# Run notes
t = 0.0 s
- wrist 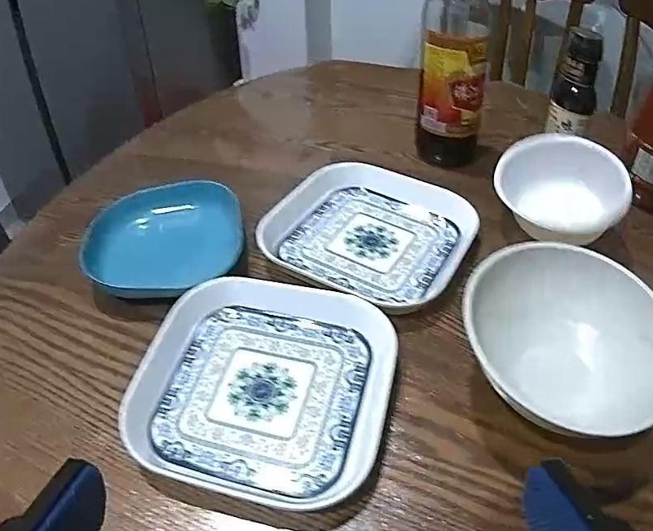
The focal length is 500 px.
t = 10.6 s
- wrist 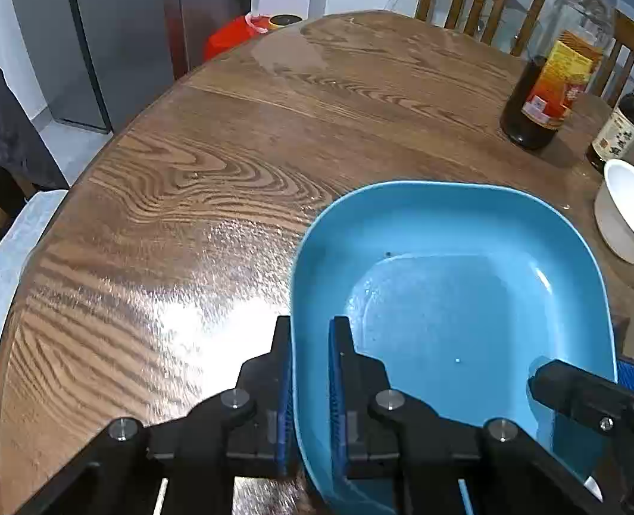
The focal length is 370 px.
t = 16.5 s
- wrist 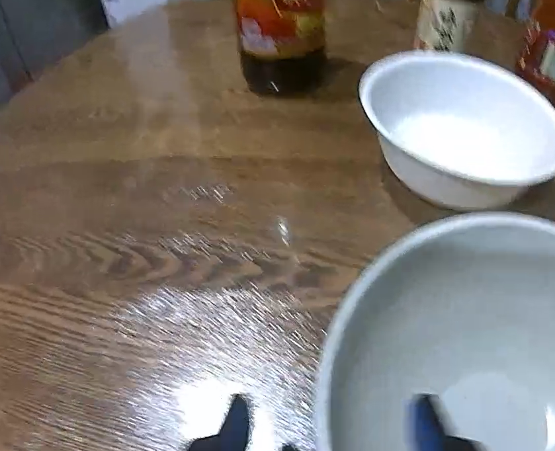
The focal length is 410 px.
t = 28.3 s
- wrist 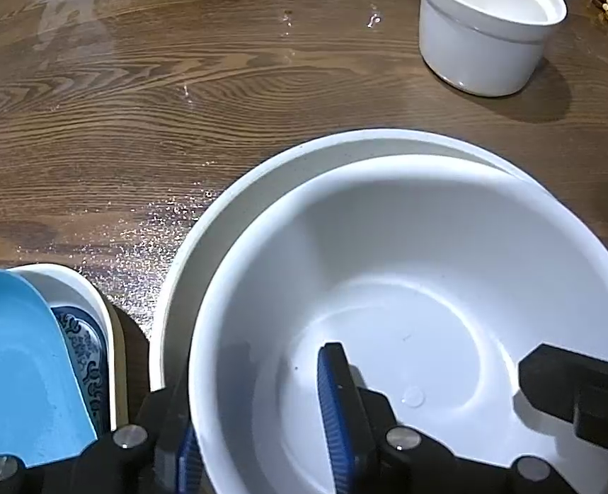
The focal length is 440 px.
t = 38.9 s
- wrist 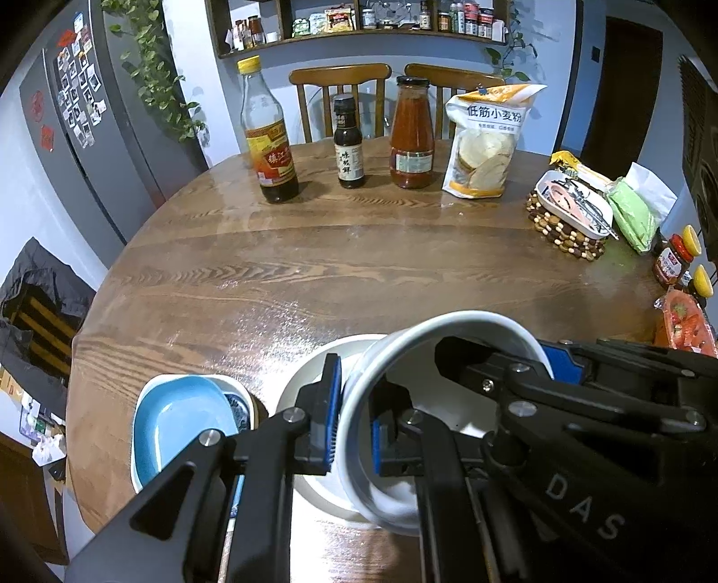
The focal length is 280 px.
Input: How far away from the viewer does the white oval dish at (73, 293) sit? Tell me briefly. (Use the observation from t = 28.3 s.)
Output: 15.7 cm or so.
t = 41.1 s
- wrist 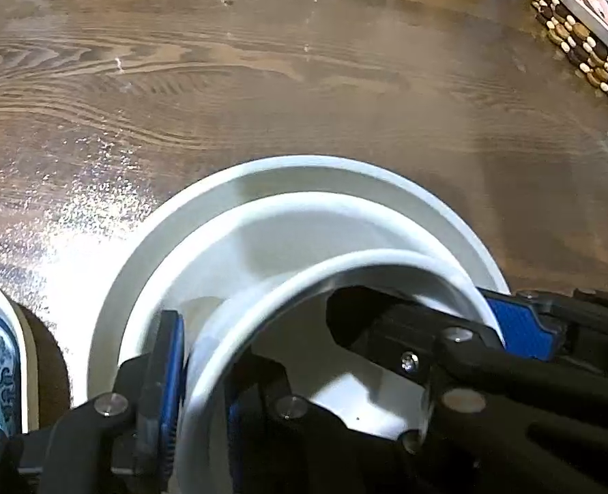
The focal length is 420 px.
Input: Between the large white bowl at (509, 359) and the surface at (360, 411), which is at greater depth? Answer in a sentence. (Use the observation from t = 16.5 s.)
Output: I think the large white bowl at (509, 359).
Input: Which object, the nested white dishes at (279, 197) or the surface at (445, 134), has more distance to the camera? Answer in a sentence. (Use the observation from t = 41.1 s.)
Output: My answer is the surface at (445, 134).
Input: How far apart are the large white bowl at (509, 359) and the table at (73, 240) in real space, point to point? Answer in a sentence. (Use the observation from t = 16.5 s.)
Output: It's about 23.9 cm.
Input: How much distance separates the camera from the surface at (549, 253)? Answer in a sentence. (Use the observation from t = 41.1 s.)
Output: It's about 21.2 cm away.
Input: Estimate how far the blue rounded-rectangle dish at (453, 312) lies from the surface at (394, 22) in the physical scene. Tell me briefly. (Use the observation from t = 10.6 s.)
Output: Looks like 47.9 cm.
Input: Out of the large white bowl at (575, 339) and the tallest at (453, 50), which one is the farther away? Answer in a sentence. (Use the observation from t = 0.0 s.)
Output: My answer is the tallest.
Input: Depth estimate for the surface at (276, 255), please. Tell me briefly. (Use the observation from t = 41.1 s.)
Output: Around 12.9 cm.
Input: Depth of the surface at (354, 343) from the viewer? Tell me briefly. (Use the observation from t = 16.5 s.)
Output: Close to 11.4 cm.
